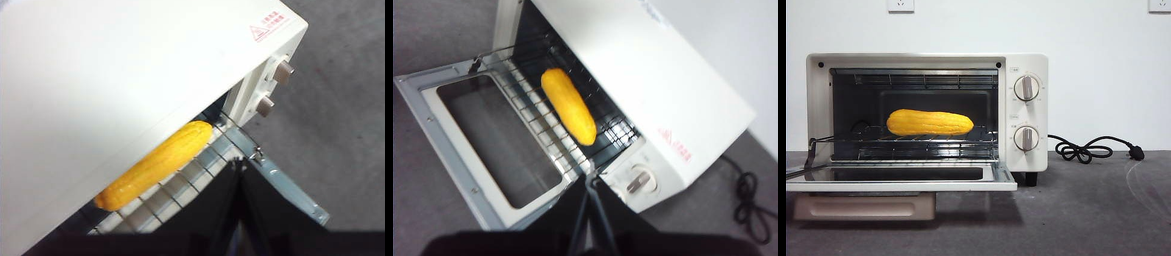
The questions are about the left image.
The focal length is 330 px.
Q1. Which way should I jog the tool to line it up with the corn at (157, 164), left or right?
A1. Left.

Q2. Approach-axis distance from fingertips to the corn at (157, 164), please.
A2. Approx. 17.8 centimeters.

